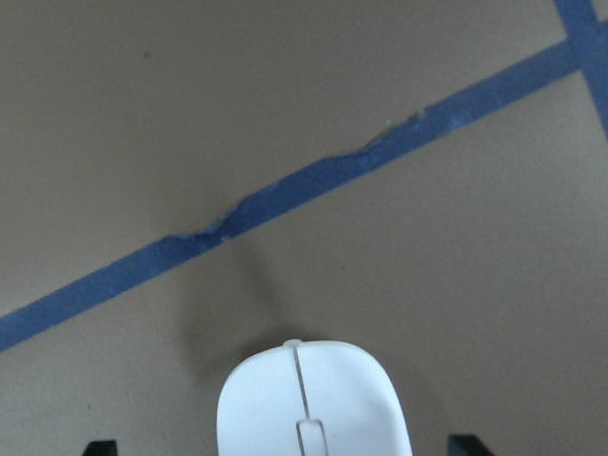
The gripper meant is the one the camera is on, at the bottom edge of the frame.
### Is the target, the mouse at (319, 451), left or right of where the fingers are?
Right.

